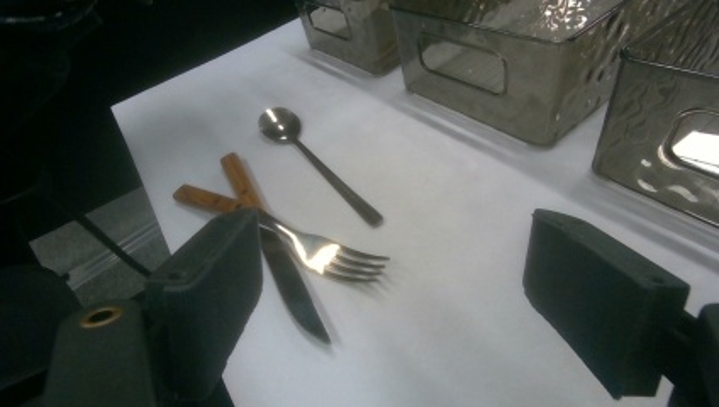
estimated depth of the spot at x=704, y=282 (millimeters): 171
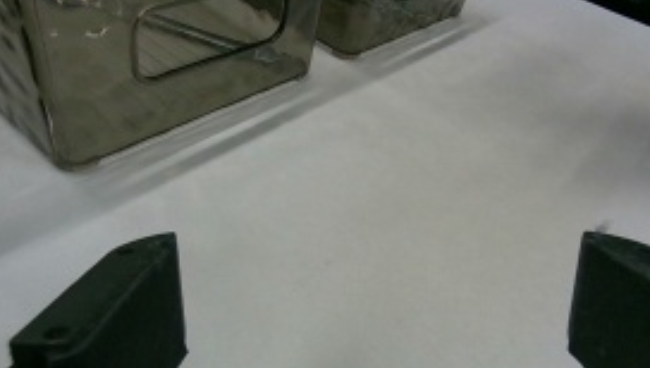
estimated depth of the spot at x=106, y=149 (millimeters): 218
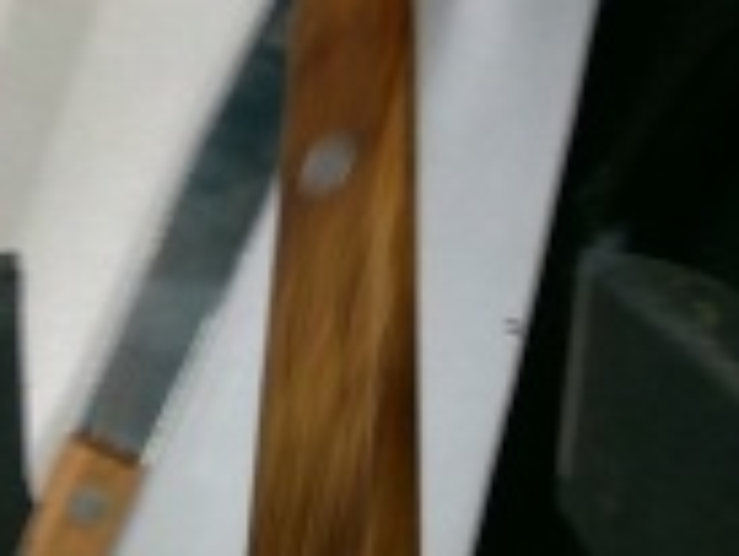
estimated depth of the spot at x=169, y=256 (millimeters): 192
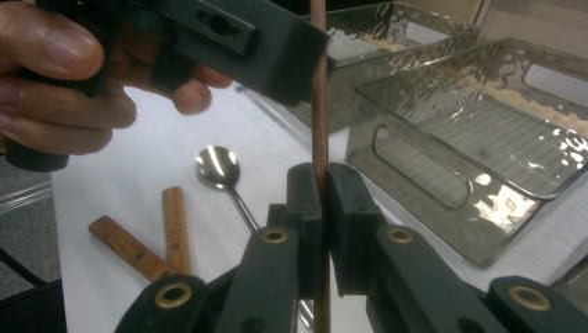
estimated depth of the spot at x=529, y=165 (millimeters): 299
